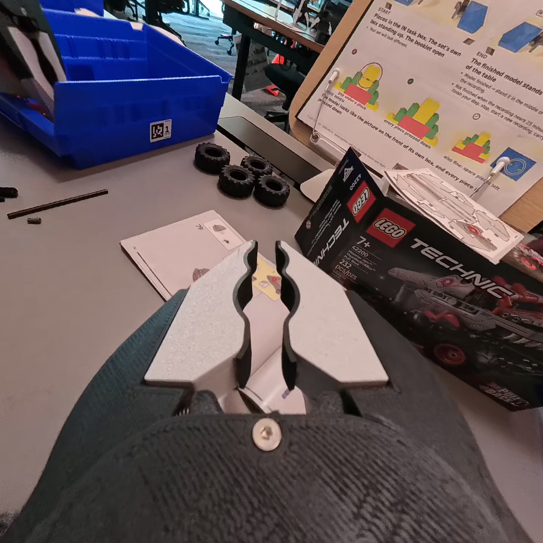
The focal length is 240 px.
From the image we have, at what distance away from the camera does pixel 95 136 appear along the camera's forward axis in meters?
0.29

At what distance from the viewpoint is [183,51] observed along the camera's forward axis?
423 mm

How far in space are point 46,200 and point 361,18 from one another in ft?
1.46

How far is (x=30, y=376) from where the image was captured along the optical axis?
17.3 centimetres

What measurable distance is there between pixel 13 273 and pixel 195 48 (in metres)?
4.46

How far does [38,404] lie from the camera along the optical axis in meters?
0.17

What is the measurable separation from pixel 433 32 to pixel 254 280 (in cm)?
35.7

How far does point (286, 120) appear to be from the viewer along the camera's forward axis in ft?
7.22

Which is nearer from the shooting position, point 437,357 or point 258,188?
point 437,357

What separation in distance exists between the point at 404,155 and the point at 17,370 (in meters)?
0.43

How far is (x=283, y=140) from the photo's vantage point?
1.823 feet

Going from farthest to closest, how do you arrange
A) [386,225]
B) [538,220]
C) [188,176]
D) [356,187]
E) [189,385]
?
[188,176] → [538,220] → [356,187] → [386,225] → [189,385]

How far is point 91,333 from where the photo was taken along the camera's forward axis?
0.660 feet

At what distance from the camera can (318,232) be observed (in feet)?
1.00

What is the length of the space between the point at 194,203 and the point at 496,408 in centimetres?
44.2

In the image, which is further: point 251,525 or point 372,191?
point 372,191

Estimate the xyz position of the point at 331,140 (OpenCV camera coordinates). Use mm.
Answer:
(84, -185, 337)

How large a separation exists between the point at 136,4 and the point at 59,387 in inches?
197.20

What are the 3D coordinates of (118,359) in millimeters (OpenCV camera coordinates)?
(-43, 24, 68)

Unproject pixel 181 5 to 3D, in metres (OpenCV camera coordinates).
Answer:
(-1.018, -3.041, 2.657)

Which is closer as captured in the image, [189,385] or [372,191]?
[189,385]

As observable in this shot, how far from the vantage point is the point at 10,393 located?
0.541ft

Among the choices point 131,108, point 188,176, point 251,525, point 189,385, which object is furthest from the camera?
point 188,176
